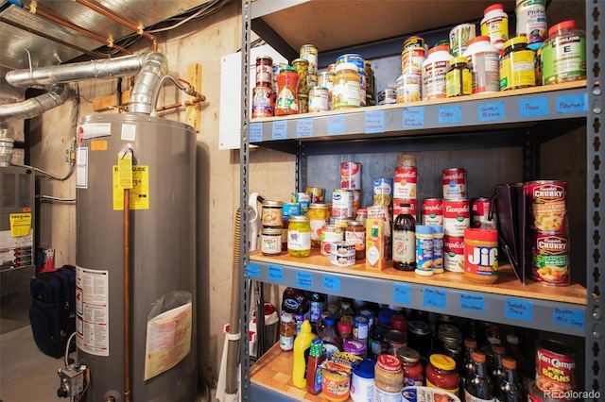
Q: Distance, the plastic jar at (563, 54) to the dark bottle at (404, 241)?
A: 55.5 centimeters
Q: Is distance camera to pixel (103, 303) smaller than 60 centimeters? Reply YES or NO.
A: NO
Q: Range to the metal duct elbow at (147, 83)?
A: 149.4 centimeters
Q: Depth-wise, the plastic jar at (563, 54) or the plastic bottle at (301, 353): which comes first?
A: The plastic jar
